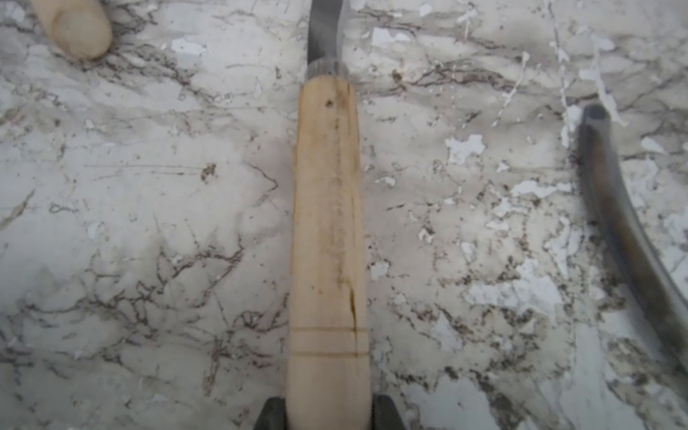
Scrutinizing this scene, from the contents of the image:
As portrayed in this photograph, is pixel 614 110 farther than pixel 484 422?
Yes

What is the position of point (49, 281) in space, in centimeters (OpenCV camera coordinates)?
(-10.4, 2.2, 10.4)

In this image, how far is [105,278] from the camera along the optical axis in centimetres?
10.6

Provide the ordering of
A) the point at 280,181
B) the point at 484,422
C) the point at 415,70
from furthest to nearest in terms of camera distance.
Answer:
the point at 415,70 → the point at 280,181 → the point at 484,422

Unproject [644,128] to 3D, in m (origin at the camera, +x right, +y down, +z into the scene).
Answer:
(0.117, -0.031, 0.138)

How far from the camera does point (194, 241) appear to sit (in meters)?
0.112

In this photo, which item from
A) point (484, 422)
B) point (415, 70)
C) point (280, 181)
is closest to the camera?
point (484, 422)

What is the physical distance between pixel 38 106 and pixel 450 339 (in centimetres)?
18.2

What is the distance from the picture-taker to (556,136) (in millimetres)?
135

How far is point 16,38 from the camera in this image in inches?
5.39

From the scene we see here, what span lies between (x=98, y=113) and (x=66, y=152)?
20 mm

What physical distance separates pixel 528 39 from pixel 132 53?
0.570 feet

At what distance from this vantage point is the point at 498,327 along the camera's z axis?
11.0cm

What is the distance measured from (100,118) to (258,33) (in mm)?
75

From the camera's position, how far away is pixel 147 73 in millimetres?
135

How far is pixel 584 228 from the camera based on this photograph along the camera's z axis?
12.3cm

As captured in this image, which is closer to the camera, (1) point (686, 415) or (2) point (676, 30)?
(1) point (686, 415)

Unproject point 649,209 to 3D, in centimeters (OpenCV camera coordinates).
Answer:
(11.0, -0.1, 12.7)

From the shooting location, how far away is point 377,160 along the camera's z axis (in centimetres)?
12.7

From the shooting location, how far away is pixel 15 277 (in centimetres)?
10.4

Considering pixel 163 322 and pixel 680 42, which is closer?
pixel 163 322

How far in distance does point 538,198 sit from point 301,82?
0.101 meters

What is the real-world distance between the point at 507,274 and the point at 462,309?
2.0 centimetres
